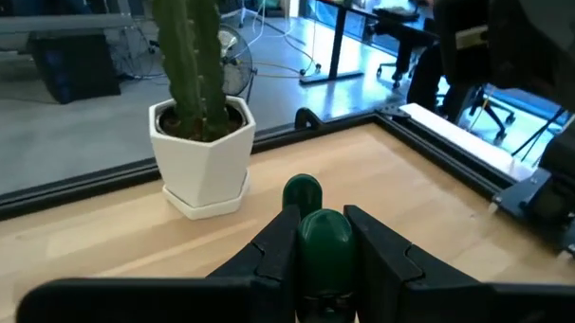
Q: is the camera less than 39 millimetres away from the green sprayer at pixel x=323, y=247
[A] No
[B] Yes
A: [A] No
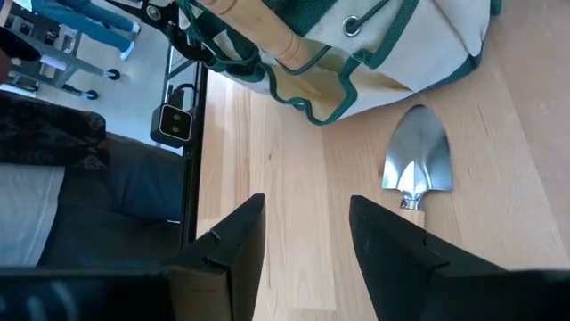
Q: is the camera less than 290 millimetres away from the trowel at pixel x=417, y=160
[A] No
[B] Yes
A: [B] Yes
